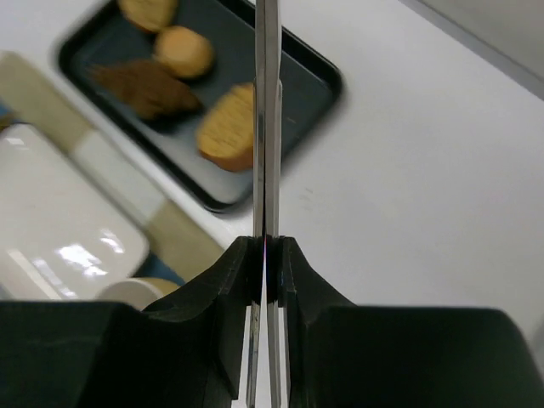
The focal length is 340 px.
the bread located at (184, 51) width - 0.074 metres
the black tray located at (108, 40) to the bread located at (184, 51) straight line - 0.139 metres
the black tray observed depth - 0.463 metres
